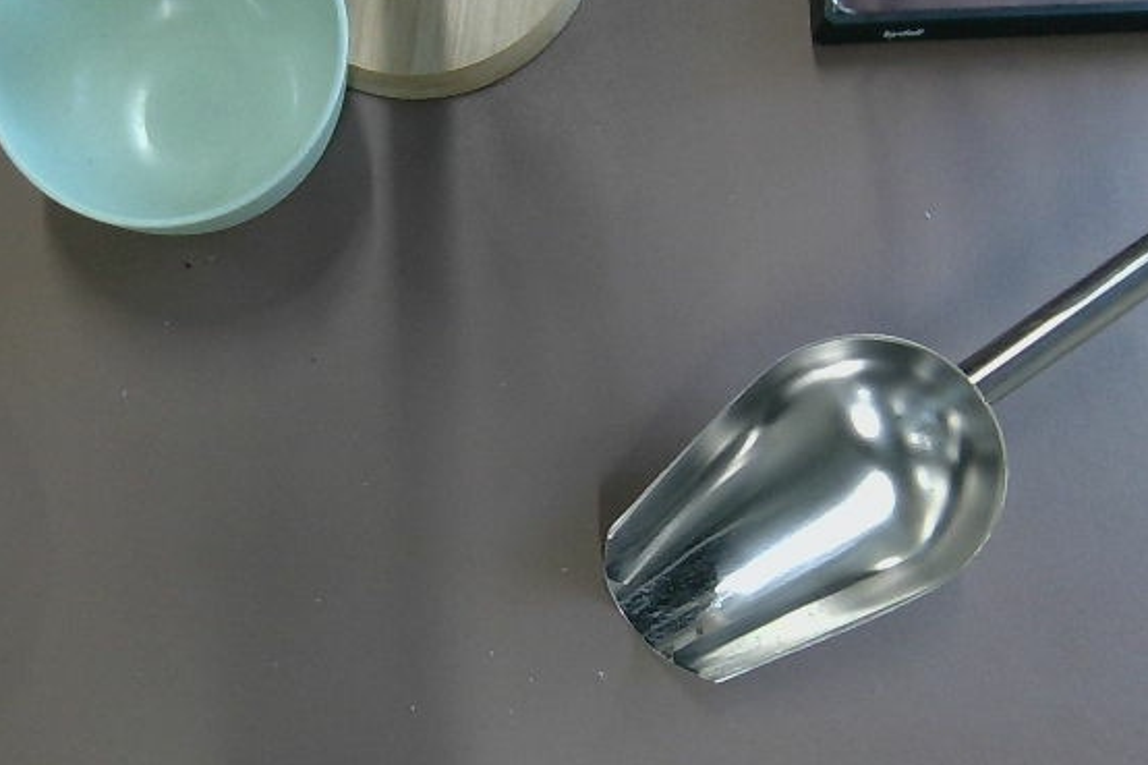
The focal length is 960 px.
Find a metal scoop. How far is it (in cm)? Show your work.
Pixel: (840, 490)
Endpoints: (847, 336), (957, 571)
Apparent span = √((957 − 847)² + (571 − 336)²) = 259 px
Real span ≈ 9.2 cm
Distance = focal length × real span / apparent span = 960 × 9.2 / 259 = 34.1 cm
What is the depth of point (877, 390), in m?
0.34
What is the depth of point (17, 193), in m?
0.40
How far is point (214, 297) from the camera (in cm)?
39.0
